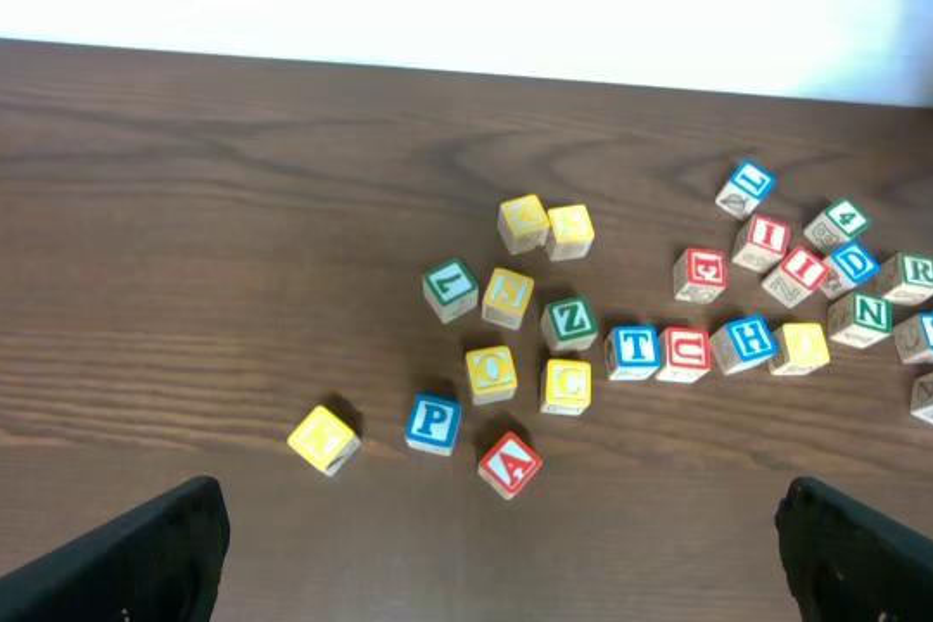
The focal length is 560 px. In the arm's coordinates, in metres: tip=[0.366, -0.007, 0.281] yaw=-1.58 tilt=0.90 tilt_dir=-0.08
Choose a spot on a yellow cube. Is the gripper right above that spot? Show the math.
Yellow cube: at (491, 374)
Where the gripper would land: (454, 558)
Gap right in the picture: about 0.019 m
Gap up in the picture: about 0.112 m
Picture right, in the arm's axes = (cos(yaw), sin(yaw)) = (cos(-1.58), sin(-1.58)) = (-0.009, -1.000)
Picture up, in the arm's axes = (-sin(yaw), cos(yaw)) = (1.000, -0.009)
Move = gap right * picture right + gap up * picture up = 0.019 * (-0.009, -1.000) + 0.112 * (1.000, -0.009) = (0.112, -0.020) m
Goal = tip + move = (0.366, -0.007) + (0.112, -0.020) = (0.478, -0.027) m
Distance to move = sqrt(0.112^2 + (-0.020)^2) = 0.114 m
Lined up (within 0.02 m)? 0.114 >= 0.02, so no
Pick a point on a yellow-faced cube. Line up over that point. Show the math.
Yellow-faced cube: at (565, 380)
Where the gripper would land: (454, 558)
Gap right in the picture: about 0.069 m
Gap up in the picture: about 0.109 m
Picture right, in the arm's axes = (cos(yaw), sin(yaw)) = (cos(-1.58), sin(-1.58)) = (-0.009, -1.000)
Picture up, in the arm's axes = (-sin(yaw), cos(yaw)) = (1.000, -0.009)
Move = gap right * picture right + gap up * picture up = 0.069 * (-0.009, -1.000) + 0.109 * (1.000, -0.009) = (0.108, -0.070) m
Goal = tip + move = (0.366, -0.007) + (0.108, -0.070) = (0.474, -0.077) m
Distance to move = sqrt(0.108^2 + (-0.070)^2) = 0.129 m
Lined up before the move (within 0.02 m)? 0.129 >= 0.02, so no
